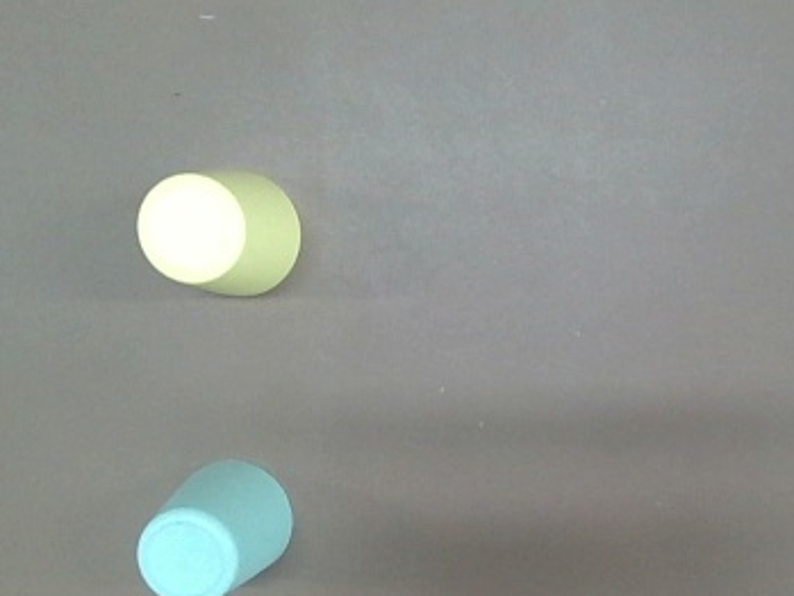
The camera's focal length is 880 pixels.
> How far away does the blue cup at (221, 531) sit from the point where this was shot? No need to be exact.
19 inches
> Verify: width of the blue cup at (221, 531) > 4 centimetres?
Yep
